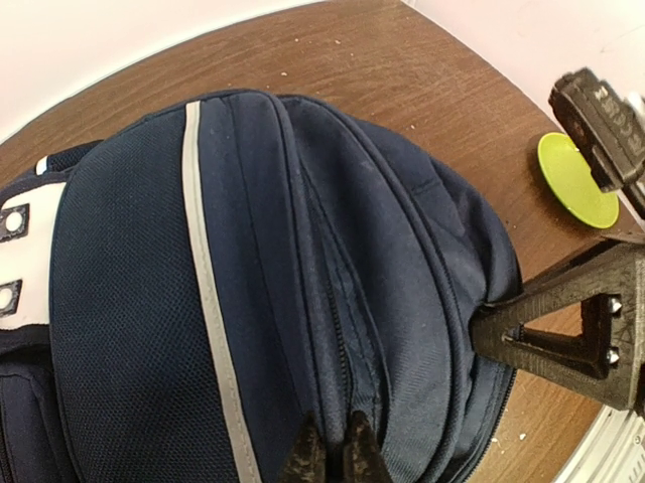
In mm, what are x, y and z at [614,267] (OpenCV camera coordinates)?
(104, 6, 95)

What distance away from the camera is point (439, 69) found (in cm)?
43.0

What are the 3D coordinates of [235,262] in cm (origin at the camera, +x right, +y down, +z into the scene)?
(-4.0, 0.4, 13.9)

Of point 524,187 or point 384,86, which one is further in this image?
point 384,86

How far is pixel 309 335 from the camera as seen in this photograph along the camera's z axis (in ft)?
0.310

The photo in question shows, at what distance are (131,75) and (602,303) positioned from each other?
1.726ft

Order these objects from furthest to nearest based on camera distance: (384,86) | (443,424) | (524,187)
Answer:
(384,86) → (524,187) → (443,424)

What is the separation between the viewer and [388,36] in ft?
1.478

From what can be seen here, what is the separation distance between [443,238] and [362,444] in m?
0.090

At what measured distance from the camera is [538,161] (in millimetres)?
381

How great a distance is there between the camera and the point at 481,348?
5.22 inches

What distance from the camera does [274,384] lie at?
11.5cm

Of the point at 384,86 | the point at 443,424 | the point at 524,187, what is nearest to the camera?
the point at 443,424

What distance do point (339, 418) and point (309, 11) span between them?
58.2cm

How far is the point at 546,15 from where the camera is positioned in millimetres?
377

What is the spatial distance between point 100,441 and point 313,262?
0.128 metres

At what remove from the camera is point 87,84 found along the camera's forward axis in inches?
14.08

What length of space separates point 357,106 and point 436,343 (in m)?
0.330

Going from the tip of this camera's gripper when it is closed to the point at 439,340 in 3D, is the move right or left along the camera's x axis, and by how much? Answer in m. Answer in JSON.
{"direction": "right", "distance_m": 0.037}

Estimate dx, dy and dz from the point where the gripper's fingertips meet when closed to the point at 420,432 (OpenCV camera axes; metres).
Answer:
(0.029, 0.008, 0.008)

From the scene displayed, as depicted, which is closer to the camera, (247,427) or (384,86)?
(247,427)

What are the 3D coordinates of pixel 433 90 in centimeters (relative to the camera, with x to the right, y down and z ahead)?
(13.8, -21.7, 40.6)

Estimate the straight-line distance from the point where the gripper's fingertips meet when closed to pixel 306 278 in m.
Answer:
0.048

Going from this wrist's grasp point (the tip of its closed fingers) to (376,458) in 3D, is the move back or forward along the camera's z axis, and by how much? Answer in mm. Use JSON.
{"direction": "back", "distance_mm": 27}

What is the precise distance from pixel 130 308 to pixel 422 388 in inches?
5.20

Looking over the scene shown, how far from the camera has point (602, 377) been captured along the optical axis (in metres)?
0.101

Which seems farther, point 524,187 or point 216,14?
point 216,14
